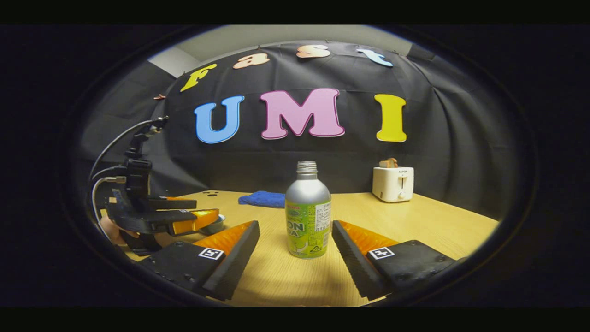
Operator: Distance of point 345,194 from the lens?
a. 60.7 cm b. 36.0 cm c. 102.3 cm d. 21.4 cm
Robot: a.
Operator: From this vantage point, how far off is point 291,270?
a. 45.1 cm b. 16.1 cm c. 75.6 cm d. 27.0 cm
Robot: b.
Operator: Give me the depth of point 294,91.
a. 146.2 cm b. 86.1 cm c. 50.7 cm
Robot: c.
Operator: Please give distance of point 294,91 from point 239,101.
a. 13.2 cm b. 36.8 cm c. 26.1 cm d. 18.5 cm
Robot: c.
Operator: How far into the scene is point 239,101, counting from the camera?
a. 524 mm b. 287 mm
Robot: a.
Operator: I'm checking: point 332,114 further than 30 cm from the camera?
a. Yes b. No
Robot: a.
